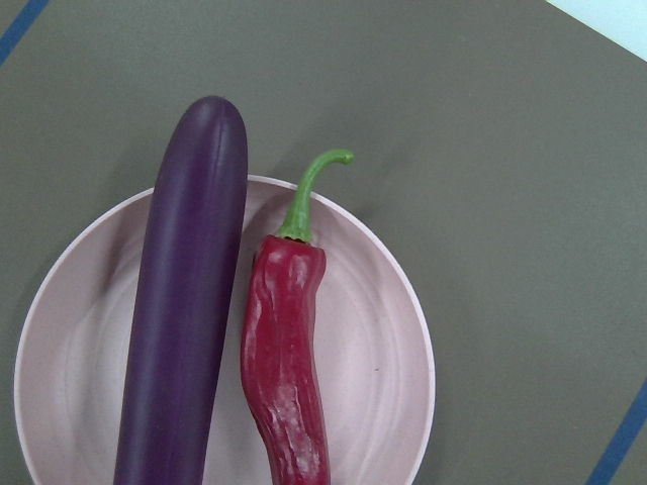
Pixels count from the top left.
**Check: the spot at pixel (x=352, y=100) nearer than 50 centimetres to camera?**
yes

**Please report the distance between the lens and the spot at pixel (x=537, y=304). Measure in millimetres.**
250 millimetres

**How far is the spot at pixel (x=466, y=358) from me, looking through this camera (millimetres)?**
248 millimetres

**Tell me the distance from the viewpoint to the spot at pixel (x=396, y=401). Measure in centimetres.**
23.5 centimetres

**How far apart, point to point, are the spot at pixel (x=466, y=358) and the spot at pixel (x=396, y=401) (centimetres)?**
4.5 centimetres

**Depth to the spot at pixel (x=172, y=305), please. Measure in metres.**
0.190 metres

